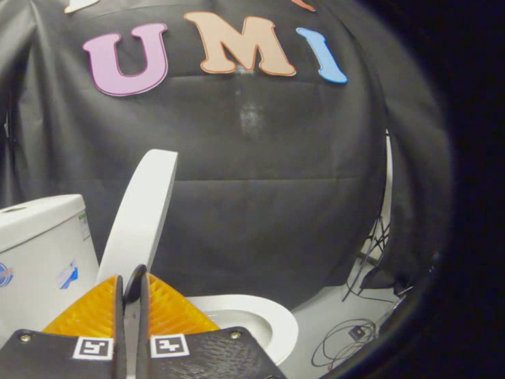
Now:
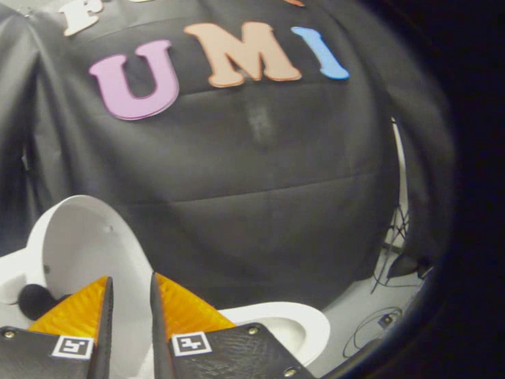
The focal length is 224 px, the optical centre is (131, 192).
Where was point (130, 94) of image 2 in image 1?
[119, 71]
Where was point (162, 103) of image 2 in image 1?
[150, 82]
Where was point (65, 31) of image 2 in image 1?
[66, 9]
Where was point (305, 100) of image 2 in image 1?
[296, 97]
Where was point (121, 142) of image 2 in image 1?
[104, 117]
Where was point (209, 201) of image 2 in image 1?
[184, 183]
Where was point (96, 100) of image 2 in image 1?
[84, 75]
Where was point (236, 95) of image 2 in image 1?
[226, 82]
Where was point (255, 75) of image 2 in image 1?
[249, 66]
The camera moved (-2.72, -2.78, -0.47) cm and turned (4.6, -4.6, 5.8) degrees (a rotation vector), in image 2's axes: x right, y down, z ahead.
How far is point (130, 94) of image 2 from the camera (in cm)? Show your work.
Same point in image 1: (119, 71)
Lens distortion: too large to triangulate
Estimated depth ≈ 72.2 cm
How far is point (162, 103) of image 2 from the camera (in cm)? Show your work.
Same point in image 1: (150, 82)
Lens distortion: too large to triangulate
Estimated depth ≈ 68.7 cm
